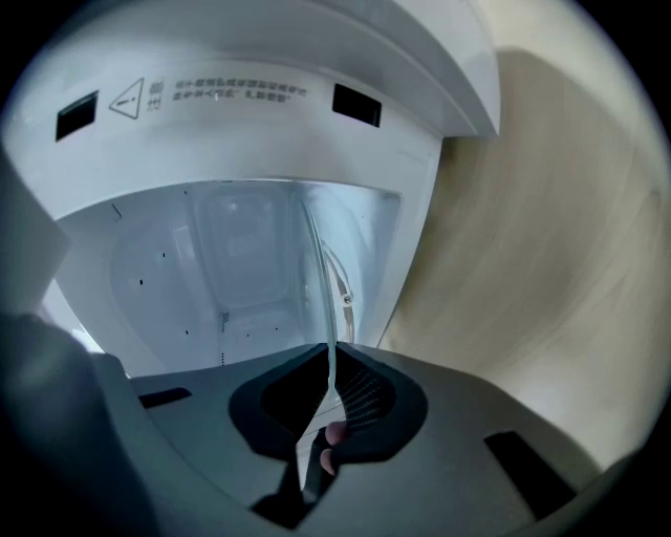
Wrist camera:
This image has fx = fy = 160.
Between pixel 197,327 and pixel 385,179, the one that lies farther from the camera is pixel 197,327.
Seen from the camera, pixel 467,180 lies at a depth of 80mm.
Pixel 454,304 sits 102mm from the camera.
The real-world distance between pixel 435,328 and pixel 467,180 is approximately 118mm.
Pixel 435,328 lies at roughly 118mm from the camera.
The depth of pixel 439,298 is 113mm.
The depth of pixel 428,242 is 117mm.
